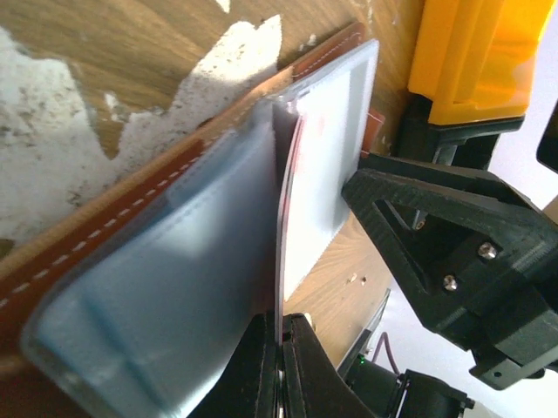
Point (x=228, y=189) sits 7.7 centimeters from the camera.
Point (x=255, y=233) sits 9.2 centimeters from the camera.
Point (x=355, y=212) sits 16.0 centimeters from the camera.
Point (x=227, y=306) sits 8.9 centimeters from the camera.
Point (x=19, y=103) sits 4.6 centimeters from the camera.
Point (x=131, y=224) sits 6.4 centimeters from the camera.
